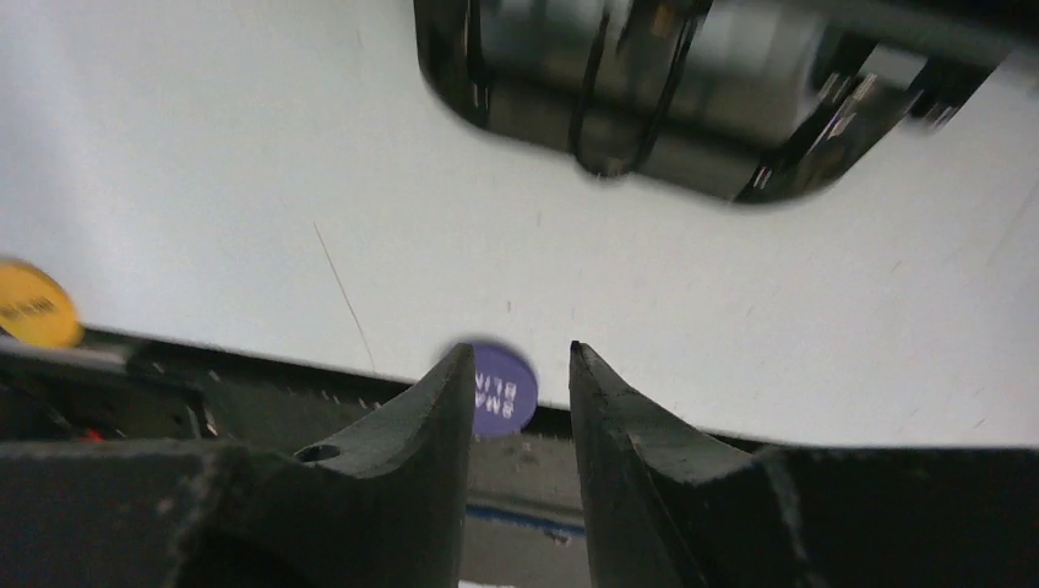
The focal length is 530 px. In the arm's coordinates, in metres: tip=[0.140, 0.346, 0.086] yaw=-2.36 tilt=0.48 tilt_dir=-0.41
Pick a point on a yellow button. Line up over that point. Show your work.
Yellow button: pixel (37, 311)
Spot straight below the gripper: (556, 264)
Offset right in the image ~ -0.260 m
Offset up in the image ~ -0.041 m
Image right, in the arm's axes = (cos(yaw), sin(yaw)) = (cos(-2.36), sin(-2.36)) = (-0.710, -0.704)
Image up, in the arm's axes = (-sin(yaw), cos(yaw)) = (0.704, -0.710)
Move = offset right * image right + offset up * image up = -0.260 * (-0.710, -0.704) + (-0.041) * (0.704, -0.710) = (0.156, 0.212) m
Target = tip + move = (0.140, 0.346) + (0.156, 0.212) = (0.296, 0.558) m
Length of the move = sqrt(0.156**2 + 0.212**2) = 0.263 m
Lined up before moving (within 0.02 m)? 0.263 >= 0.02, so no
